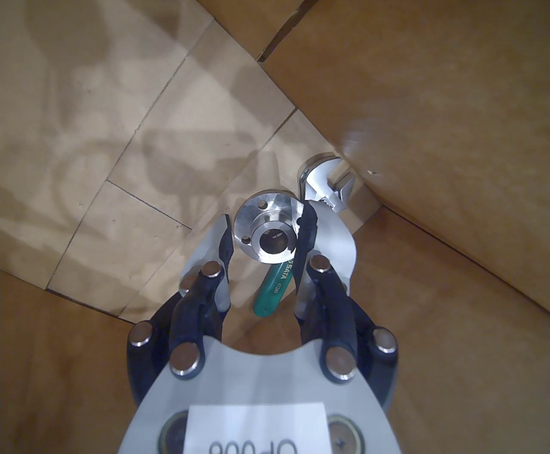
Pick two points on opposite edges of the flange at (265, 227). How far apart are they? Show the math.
Actual size ~ 5.3 cm
Edge pixels: (259, 262), (273, 189)
Apparent size = sqrt((273 - 259)**2 + (262 - 189)**2) = 74 px
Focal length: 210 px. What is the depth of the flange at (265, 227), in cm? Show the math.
Depth = focal length * actual size / apparent size = 210 * 5.3 / 74 = 15.0 cm
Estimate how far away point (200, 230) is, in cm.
15.4
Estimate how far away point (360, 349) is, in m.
0.067
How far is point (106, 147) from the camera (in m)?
0.119
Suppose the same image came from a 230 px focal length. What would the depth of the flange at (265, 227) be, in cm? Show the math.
Depth = focal length * actual size / apparent size = 230 * 5.3 / 74 = 16.5 cm
